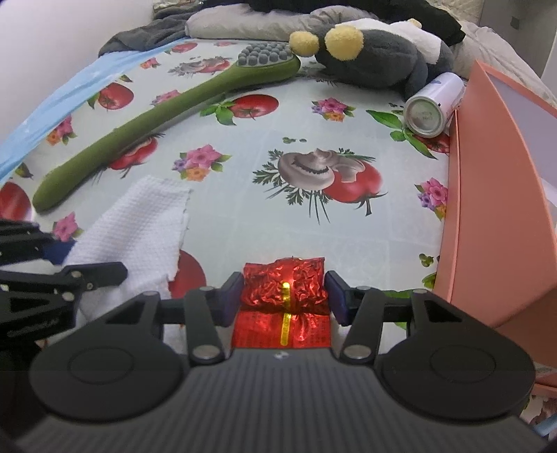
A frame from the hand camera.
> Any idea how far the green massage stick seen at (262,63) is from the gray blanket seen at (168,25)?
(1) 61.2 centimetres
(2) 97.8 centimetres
1
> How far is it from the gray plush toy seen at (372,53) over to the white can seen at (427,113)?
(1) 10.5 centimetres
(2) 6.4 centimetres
1
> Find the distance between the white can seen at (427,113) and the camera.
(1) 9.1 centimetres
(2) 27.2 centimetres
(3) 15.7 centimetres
2
